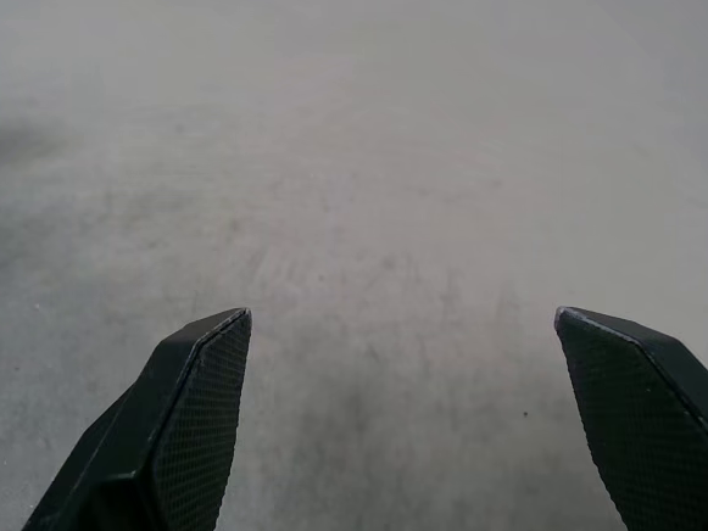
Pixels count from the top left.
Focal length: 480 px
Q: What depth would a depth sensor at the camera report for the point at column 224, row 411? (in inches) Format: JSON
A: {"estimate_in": 3.3}
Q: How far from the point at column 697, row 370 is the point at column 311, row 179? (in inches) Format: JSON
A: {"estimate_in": 7.4}
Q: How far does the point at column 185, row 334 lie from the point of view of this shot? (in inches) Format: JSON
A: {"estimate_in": 3.2}
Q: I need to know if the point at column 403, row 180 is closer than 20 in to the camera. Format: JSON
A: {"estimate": true}
